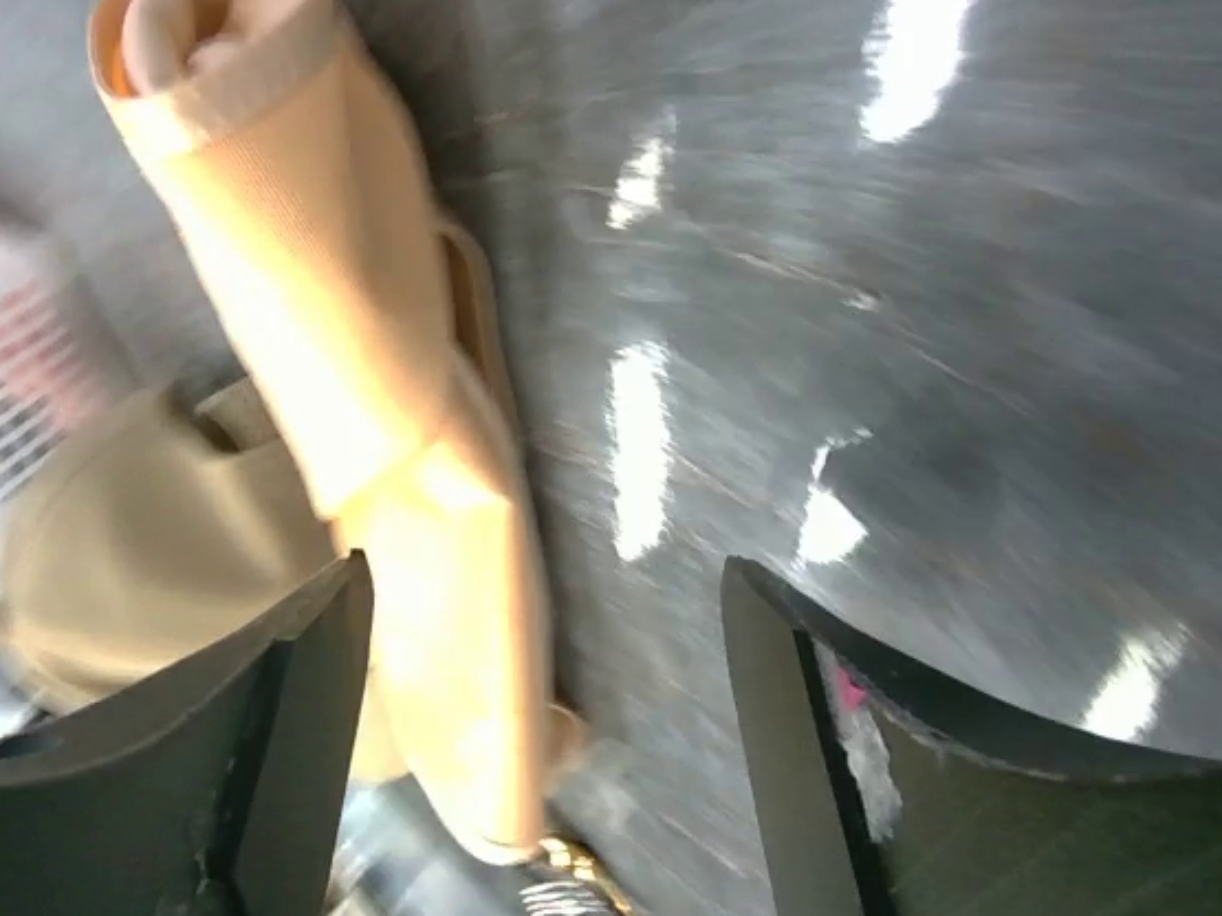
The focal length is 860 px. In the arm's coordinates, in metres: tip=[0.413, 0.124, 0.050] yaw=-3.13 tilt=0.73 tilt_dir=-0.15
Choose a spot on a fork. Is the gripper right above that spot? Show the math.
Fork: at (588, 890)
Where the gripper would land: (685, 453)
Error right in the picture ~ -0.024 m
Error up in the picture ~ -0.294 m
Picture right, in the arm's axes = (cos(yaw), sin(yaw)) = (cos(-3.13), sin(-3.13)) = (-1.000, -0.012)
Picture up, in the arm's axes = (-sin(yaw), cos(yaw)) = (0.012, -1.000)
Move = error right * picture right + error up * picture up = -0.024 * (-1.000, -0.012) + (-0.294) * (0.012, -1.000) = (0.020, 0.294) m
Target = tip + move = (0.413, 0.124) + (0.020, 0.294) = (0.433, 0.418) m
Length of the move = sqrt(0.020**2 + 0.294**2) = 0.295 m
Lined up (within 0.02 m)? 0.295 >= 0.02, so no
